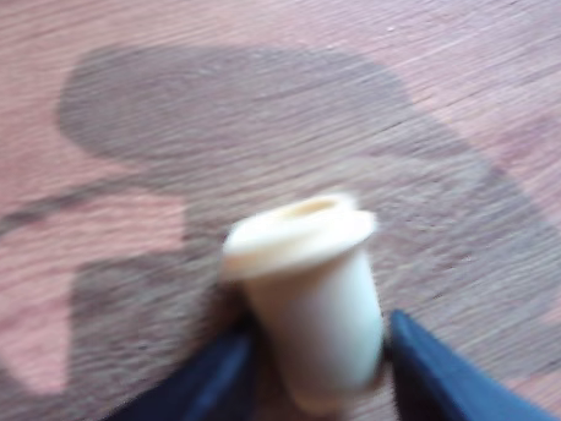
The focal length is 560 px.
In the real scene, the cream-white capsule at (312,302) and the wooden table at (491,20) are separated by 11.7 cm, point to point.
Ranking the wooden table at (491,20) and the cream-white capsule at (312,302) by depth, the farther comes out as the wooden table.
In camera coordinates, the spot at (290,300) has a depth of 11.6 cm.
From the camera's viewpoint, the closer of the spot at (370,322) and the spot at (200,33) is the spot at (370,322).
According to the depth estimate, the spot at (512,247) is 16.4 cm from the camera.
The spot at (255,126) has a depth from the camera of 15.2 cm.
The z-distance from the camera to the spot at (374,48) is 16.5 cm.
